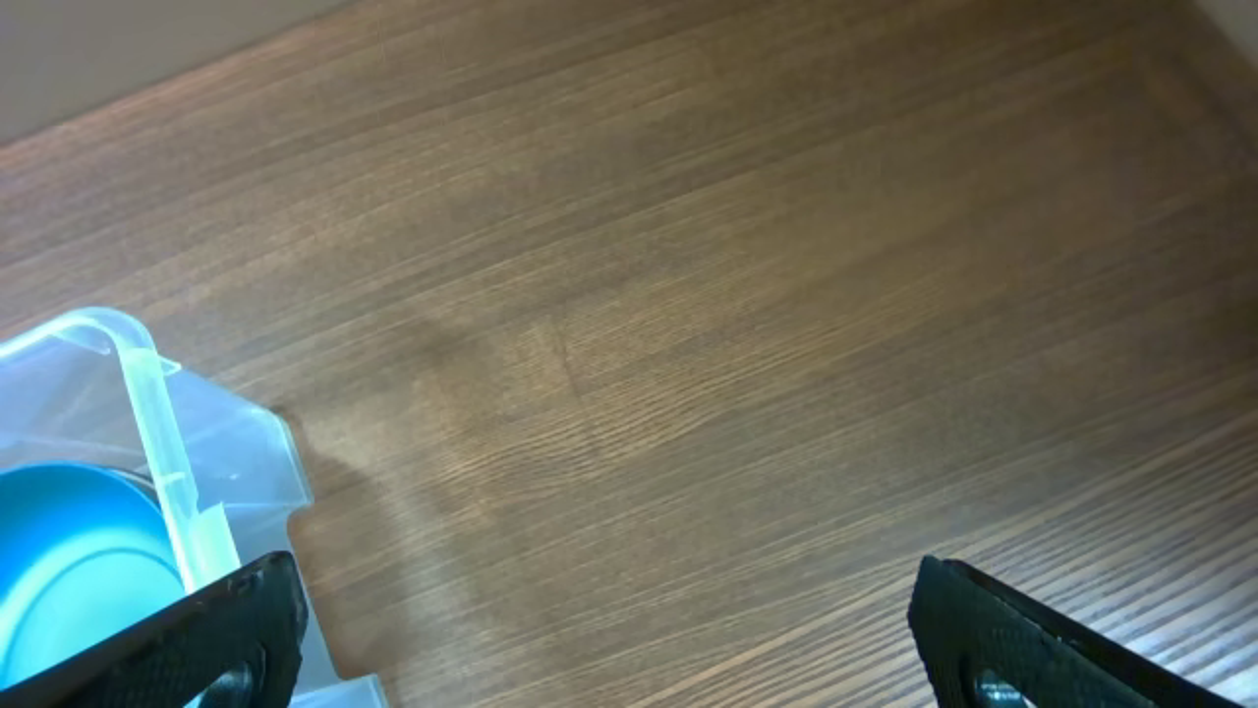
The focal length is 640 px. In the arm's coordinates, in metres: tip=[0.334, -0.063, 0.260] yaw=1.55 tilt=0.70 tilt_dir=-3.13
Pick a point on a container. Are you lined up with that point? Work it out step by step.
Container: pixel (107, 410)
Where the gripper would land if lowered straight down: (638, 544)
Error right in the picture ≈ -0.262 m
Error up in the picture ≈ 0.062 m
Picture right, in the arm's axes = (cos(yaw), sin(yaw)) = (cos(1.55), sin(1.55)) = (0.021, 1.000)
Picture up, in the arm's axes = (-sin(yaw), cos(yaw)) = (-1.000, 0.021)
Move = error right × picture right + error up × picture up = -0.262 × (0.021, 1.000) + 0.062 × (-1.000, 0.021) = (-0.068, -0.261) m
New position = tip + move = (0.334, -0.063) + (-0.068, -0.261) = (0.266, -0.324) m
Distance to move = √((-0.068)² + (-0.261)²) = 0.270 m
Lined up (within 0.02 m)? 0.270 ≥ 0.02, so no
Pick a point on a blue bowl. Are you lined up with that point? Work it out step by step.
Blue bowl: pixel (89, 577)
Where the gripper would land if lowered straight down: (638, 544)
Error right in the picture ≈ -0.294 m
Error up in the picture ≈ -0.020 m
Picture right, in the arm's axes = (cos(yaw), sin(yaw)) = (cos(1.55), sin(1.55)) = (0.021, 1.000)
Picture up, in the arm's axes = (-sin(yaw), cos(yaw)) = (-1.000, 0.021)
Move = error right × picture right + error up × picture up = -0.294 × (0.021, 1.000) + (-0.020) × (-1.000, 0.021) = (0.014, -0.294) m
New position = tip + move = (0.334, -0.063) + (0.014, -0.294) = (0.348, -0.357) m
Distance to move = √(0.014² + (-0.294)²) = 0.294 m
Lined up (within 0.02 m)? 0.294 ≥ 0.02, so no
